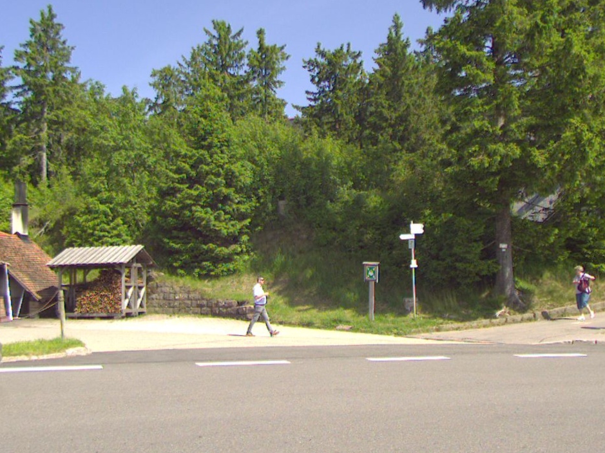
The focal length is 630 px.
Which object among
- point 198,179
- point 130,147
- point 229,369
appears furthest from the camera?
point 130,147

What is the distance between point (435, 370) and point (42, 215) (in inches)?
1310

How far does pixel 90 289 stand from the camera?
25113 mm

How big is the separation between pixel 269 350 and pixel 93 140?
23.0 metres

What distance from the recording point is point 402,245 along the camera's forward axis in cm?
2501

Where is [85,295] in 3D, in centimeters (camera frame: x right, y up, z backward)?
(-885, -270, -2519)

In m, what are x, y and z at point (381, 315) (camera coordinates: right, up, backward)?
(2.58, -2.86, -21.20)

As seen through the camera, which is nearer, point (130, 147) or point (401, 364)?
point (401, 364)

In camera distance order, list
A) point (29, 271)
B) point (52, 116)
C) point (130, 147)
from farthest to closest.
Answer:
point (52, 116), point (130, 147), point (29, 271)

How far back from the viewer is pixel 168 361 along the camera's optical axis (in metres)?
9.44

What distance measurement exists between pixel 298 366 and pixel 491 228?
15.3m

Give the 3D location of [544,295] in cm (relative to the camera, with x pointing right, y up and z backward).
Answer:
(846, -235, -2279)

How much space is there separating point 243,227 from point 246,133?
500 centimetres

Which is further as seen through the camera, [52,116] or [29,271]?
[52,116]

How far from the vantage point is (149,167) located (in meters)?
33.9

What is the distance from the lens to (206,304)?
26210 mm

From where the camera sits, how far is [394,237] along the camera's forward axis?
82.3 ft

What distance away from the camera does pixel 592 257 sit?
24.7m

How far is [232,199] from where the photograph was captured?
2933cm

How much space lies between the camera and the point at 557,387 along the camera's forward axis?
799 centimetres

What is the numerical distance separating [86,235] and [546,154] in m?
19.9

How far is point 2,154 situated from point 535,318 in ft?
178

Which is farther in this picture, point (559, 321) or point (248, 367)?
point (559, 321)
